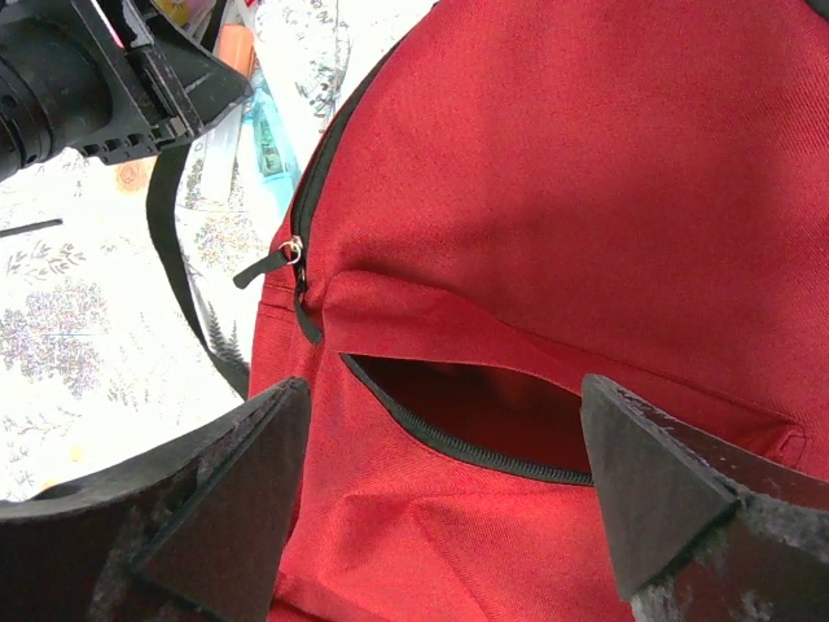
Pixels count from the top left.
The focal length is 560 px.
- To find the zip slider in a copy of this photo flipped top-to-bottom, should you look on the left or right? Format: JSON
- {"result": "left"}
- If the camera swivels sideways, in which direction, right or left, does the bag at (649, 195) get centred before it is lost? Format: JSON
- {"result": "right"}
